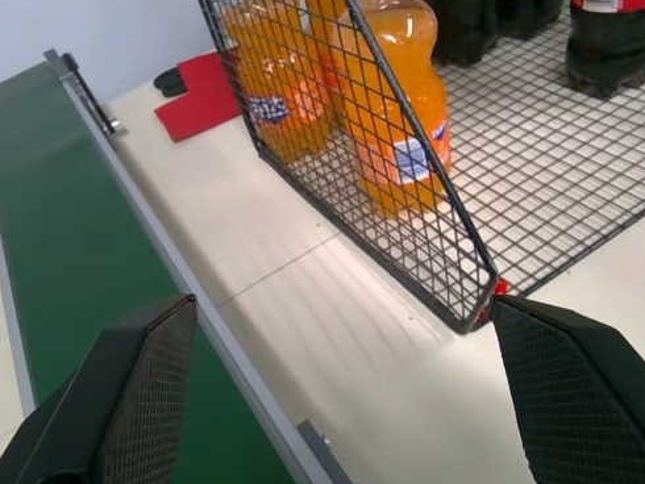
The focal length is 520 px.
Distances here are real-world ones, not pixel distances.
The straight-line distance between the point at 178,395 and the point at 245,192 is 330 millimetres.
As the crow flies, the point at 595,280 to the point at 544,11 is 261 millimetres.
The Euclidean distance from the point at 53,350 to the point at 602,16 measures 381 millimetres.
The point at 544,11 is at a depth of 438 millimetres.
